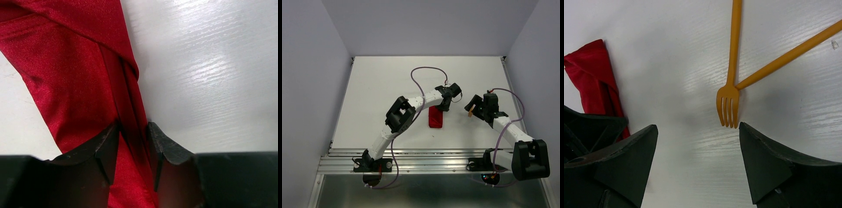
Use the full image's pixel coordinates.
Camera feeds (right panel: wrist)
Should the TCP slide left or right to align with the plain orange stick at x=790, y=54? right
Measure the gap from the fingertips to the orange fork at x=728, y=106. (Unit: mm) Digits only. 44
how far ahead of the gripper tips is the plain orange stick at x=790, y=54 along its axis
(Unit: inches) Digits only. 1.9
